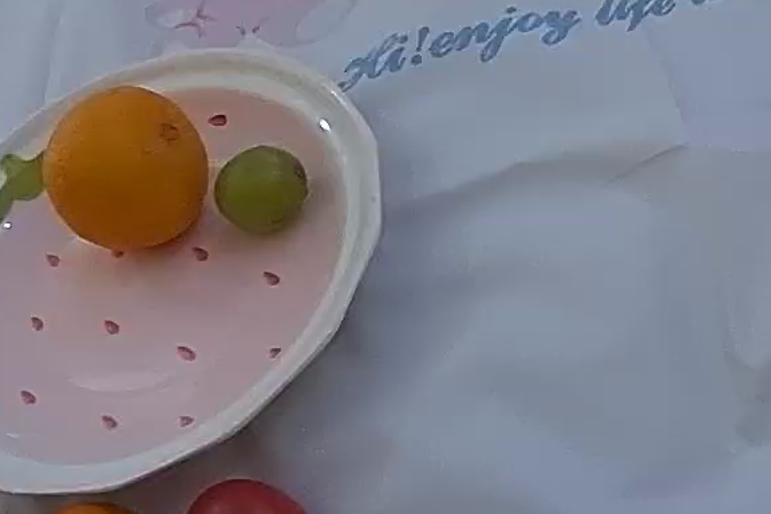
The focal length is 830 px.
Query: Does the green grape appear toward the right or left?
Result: left
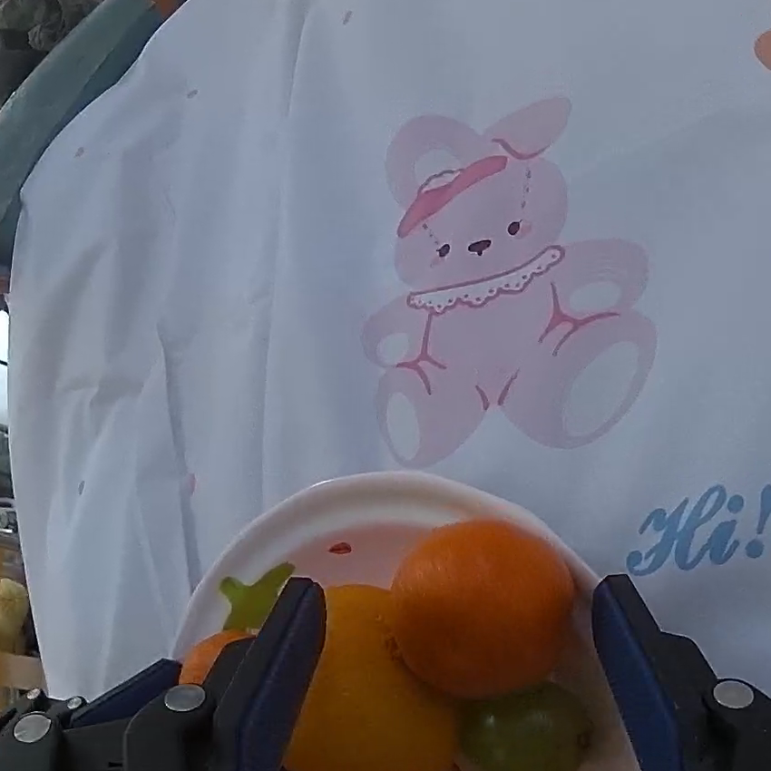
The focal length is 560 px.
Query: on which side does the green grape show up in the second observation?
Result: right
